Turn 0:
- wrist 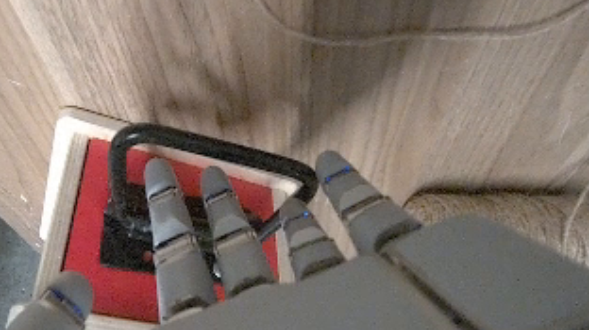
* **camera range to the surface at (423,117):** 248 mm
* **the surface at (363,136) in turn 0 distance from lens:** 256 mm
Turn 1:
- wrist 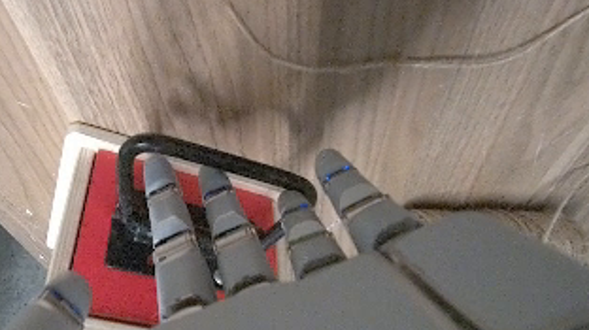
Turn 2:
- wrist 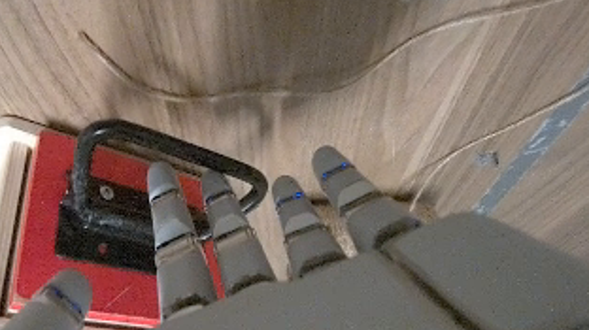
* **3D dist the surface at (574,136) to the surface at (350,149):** 152 mm
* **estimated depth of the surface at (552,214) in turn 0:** 293 mm
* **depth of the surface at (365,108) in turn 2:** 262 mm
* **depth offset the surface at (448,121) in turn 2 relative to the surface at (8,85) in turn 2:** 99 mm
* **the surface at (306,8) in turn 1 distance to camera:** 190 mm
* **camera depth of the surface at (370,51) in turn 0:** 208 mm
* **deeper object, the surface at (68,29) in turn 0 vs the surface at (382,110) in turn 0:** the surface at (382,110) in turn 0
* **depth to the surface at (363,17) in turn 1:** 197 mm
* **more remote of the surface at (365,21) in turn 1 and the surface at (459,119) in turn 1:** the surface at (459,119) in turn 1
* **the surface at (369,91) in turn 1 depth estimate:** 230 mm
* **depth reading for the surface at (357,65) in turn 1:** 217 mm
